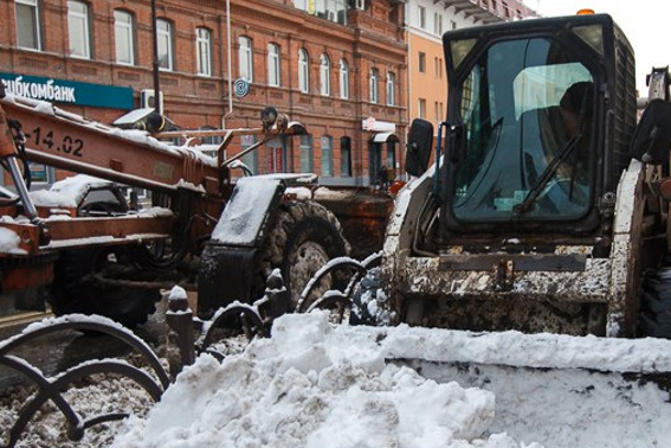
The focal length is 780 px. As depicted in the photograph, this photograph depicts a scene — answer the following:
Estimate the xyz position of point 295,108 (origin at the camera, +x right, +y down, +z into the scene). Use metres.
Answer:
(-1.62, -4.76, 32.96)

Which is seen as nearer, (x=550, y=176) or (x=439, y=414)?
(x=439, y=414)

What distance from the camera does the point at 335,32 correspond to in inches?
1400

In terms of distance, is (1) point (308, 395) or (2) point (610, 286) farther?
(2) point (610, 286)

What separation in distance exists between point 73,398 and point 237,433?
2.85 feet

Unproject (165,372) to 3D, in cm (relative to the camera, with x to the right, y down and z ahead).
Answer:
(-85, 75, 397)

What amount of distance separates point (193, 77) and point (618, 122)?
24250 mm

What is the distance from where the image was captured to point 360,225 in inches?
367

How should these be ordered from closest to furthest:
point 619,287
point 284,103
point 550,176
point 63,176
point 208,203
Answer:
1. point 619,287
2. point 550,176
3. point 208,203
4. point 63,176
5. point 284,103

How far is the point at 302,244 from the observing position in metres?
7.09

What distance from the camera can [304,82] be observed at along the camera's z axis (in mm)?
34014

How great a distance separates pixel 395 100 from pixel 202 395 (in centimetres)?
3865

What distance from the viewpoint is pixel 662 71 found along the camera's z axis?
16.5ft

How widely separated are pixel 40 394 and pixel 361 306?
190 centimetres

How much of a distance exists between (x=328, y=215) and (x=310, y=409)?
4.43 meters

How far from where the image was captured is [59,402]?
3.38 meters

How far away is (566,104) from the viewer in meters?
4.68

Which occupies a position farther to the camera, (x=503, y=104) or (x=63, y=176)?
(x=63, y=176)

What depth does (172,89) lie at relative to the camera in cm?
2659

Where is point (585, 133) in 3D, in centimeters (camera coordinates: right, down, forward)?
(151, -55, 462)

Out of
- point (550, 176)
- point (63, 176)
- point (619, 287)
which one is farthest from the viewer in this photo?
point (63, 176)

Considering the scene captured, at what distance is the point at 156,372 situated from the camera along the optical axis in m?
3.96

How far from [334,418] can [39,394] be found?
4.10 ft
